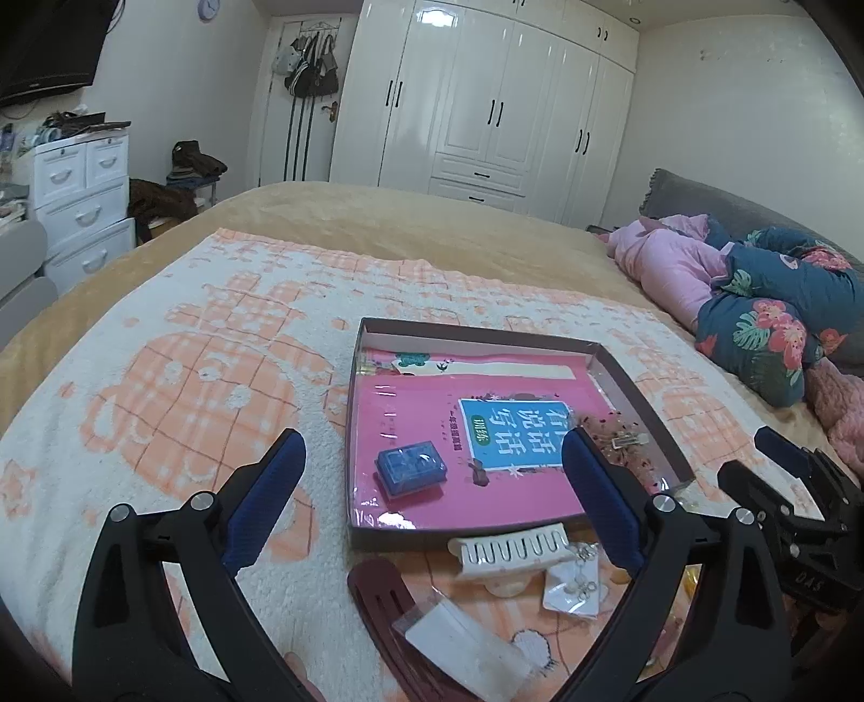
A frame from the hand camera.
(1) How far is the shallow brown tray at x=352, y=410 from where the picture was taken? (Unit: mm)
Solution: about 242 millimetres
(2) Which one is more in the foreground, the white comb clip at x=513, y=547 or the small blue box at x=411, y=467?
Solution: the white comb clip
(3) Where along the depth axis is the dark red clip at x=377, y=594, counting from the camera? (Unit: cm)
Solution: about 13.9 centimetres
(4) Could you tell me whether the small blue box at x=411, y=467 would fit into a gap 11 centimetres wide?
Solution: yes
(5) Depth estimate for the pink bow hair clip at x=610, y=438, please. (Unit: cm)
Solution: about 26.6 centimetres
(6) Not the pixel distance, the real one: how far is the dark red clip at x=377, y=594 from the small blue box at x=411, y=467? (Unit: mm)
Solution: about 91 millimetres
